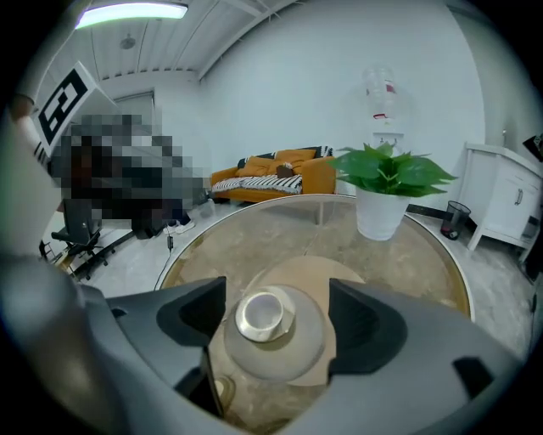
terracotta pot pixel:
terracotta pot not visible
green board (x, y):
not visible
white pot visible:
yes
